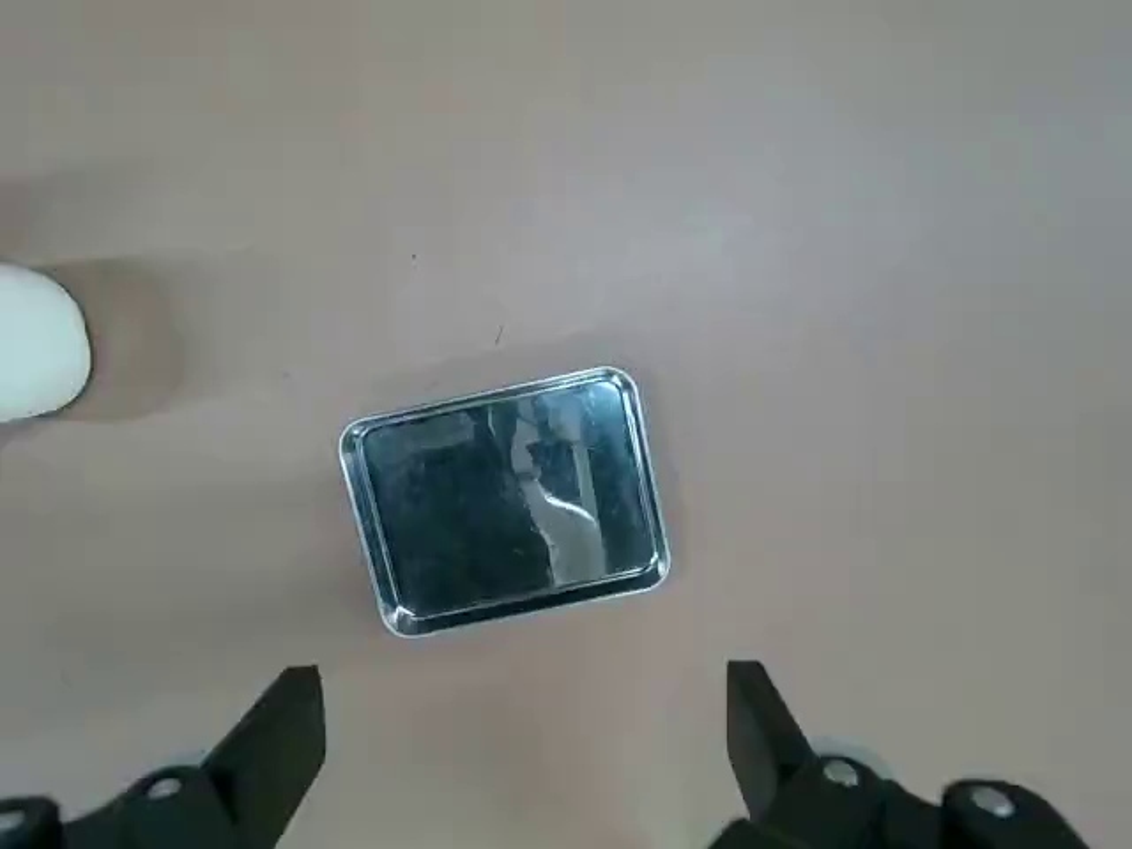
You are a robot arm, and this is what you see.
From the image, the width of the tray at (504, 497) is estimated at 0.267 m.
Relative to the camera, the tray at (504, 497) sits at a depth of 0.611 m.
